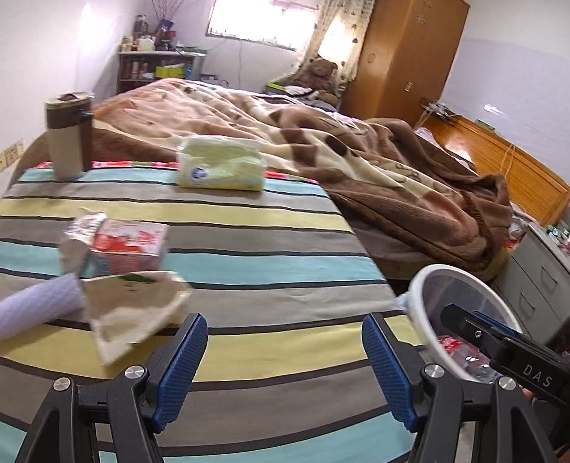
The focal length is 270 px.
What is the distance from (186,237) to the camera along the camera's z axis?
1.002ft

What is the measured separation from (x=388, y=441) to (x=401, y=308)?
16.6 centimetres

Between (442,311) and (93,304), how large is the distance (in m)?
0.279

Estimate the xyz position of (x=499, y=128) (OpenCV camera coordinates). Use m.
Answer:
(1.393, -0.696, 1.278)

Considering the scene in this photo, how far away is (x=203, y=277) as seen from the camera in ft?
0.865

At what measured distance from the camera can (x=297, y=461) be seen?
14.1cm

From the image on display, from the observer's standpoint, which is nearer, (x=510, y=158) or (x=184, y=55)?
(x=510, y=158)

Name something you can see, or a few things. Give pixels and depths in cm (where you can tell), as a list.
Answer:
- crumpled paper wrapper (135,311): 19.1 cm
- red-and-white carton (126,245): 22.4 cm
- bed (334,147): 80.5 cm
- tumbler (69,134): 28.2 cm
- pale ribbed tube (31,311)
- desk (246,254): 30.9 cm

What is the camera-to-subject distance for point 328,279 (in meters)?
0.308

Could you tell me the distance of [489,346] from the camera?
12.0cm

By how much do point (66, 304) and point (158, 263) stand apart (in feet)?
0.321

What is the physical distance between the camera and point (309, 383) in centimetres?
19.7

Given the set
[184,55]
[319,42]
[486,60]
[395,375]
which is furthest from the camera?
[319,42]

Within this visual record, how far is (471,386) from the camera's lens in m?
0.061

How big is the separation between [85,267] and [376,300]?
1.066 feet

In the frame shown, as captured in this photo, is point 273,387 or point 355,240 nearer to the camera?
point 273,387

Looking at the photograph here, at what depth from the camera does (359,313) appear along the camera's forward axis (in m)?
0.275

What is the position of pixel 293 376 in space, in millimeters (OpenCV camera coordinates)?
(7, 118, 200)
